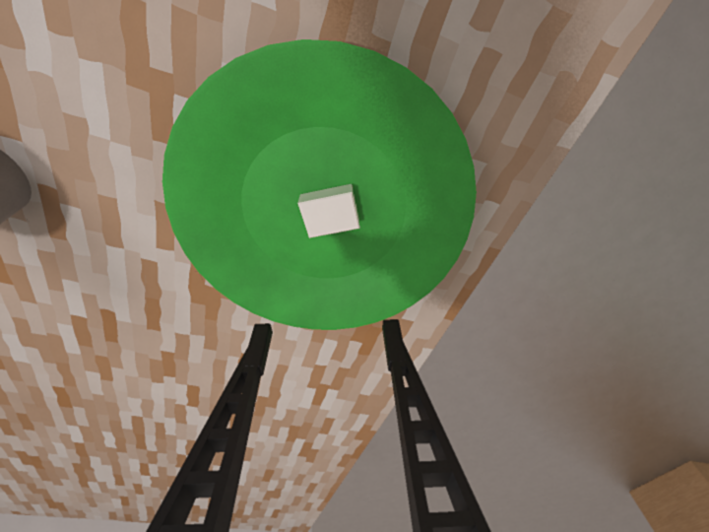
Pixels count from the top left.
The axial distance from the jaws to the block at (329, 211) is 10.4 cm.
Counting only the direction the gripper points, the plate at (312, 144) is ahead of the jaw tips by 12.4 cm.
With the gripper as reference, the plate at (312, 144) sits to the left.
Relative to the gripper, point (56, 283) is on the left.
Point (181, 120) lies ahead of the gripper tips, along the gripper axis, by 10.6 cm.
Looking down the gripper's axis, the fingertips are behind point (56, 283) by 12.6 cm.
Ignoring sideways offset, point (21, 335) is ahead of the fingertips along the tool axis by 12.5 cm.
